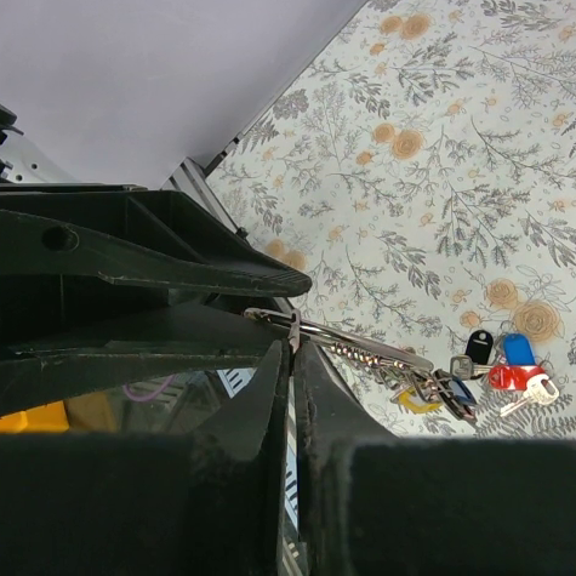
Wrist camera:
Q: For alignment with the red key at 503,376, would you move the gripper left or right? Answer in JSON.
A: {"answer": "right"}
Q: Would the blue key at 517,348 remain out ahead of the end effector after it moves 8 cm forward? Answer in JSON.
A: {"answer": true}
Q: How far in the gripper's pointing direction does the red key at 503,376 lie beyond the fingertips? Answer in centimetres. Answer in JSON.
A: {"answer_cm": 13.5}
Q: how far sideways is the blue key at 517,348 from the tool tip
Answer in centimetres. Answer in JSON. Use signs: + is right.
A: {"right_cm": 20.1}
